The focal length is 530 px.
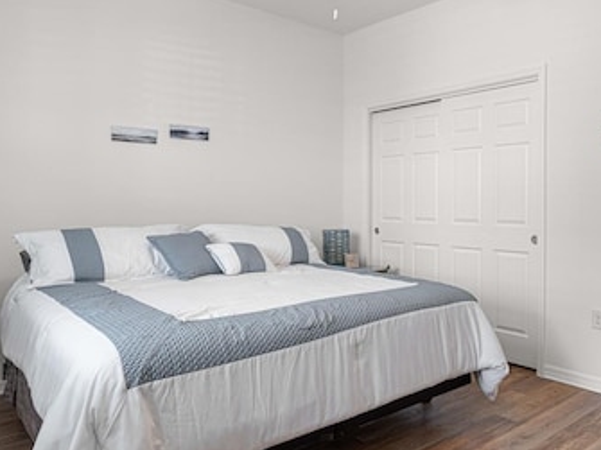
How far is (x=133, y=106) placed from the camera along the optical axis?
12.5 ft

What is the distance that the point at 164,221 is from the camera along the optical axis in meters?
3.98

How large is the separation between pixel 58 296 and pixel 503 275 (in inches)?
106

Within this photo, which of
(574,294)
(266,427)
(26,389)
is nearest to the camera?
(266,427)

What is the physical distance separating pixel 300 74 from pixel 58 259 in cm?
248

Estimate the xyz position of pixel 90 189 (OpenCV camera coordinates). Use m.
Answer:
(-1.34, -0.24, 3.69)

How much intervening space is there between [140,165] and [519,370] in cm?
298

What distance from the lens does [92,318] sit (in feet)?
7.19

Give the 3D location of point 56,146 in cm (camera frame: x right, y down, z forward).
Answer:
(-149, -50, 357)

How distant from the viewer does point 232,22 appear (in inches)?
165

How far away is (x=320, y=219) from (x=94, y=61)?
7.01ft

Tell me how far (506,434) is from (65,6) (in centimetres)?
363

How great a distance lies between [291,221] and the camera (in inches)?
180

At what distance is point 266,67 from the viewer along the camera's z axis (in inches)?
173

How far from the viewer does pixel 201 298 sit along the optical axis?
248cm

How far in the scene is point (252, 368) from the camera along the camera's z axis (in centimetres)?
196

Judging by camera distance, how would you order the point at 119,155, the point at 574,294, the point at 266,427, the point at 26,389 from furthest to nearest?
the point at 119,155 > the point at 574,294 > the point at 26,389 > the point at 266,427

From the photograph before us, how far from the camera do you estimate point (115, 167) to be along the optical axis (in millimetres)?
3782

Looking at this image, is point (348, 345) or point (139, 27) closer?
point (348, 345)

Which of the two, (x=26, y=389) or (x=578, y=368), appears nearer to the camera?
(x=26, y=389)

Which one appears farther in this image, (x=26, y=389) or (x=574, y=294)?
(x=574, y=294)

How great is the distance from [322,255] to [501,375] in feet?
7.55

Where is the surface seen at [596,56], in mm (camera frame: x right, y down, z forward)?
(1787, -1019, 2906)
